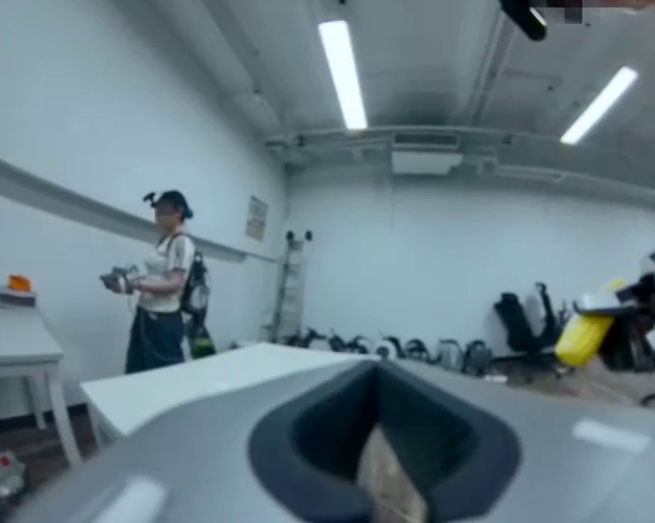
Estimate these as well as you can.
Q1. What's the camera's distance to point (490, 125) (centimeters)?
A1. about 251.0 centimeters

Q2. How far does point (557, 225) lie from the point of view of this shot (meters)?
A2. about 2.409 meters

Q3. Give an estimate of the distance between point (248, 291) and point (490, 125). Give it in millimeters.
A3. about 4479 millimeters

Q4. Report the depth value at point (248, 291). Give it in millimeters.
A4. about 3271 millimeters

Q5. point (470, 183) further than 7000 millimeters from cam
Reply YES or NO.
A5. NO

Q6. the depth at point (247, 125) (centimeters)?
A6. about 272.9 centimeters

